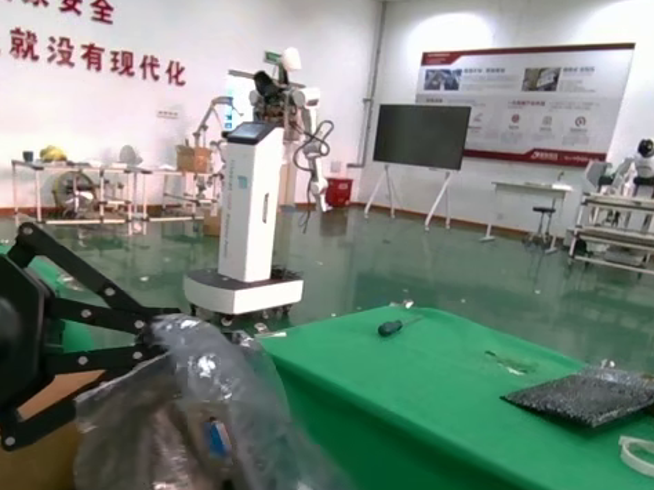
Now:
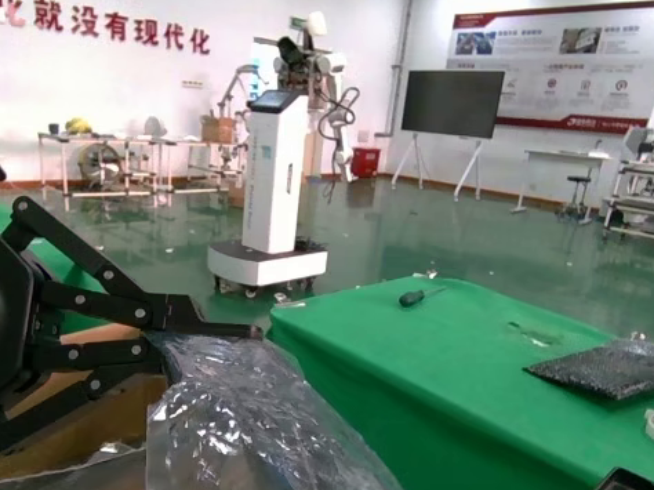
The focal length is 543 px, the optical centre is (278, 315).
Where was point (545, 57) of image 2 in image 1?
[509, 94]
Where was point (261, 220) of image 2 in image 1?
[237, 248]
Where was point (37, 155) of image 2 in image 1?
[11, 182]
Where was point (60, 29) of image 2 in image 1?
[35, 59]
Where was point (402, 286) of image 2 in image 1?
[380, 315]
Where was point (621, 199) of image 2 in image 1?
[584, 229]
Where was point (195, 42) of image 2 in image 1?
[170, 73]
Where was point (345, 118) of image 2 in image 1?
[320, 149]
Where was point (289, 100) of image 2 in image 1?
[264, 131]
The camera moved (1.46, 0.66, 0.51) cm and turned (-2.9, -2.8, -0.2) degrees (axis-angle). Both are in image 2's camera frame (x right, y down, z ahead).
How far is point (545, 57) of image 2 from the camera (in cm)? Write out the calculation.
In image 1: (509, 94)
Lens distortion: small
Corrected for the turn = (509, 94) rotated by (2.9, 2.8, 0.2) degrees = (548, 57)
Shift in x = 548 - 545 = 3 px, too small to triangulate
Depth by eye ~ 618.4 cm
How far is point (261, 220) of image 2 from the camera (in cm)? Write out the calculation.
In image 1: (237, 248)
Lens distortion: small
Corrected for the turn = (237, 248) rotated by (2.9, 2.8, 0.2) degrees = (264, 220)
Shift in x = 264 - 261 = 3 px, too small to triangulate
Depth by eye ~ 313.3 cm
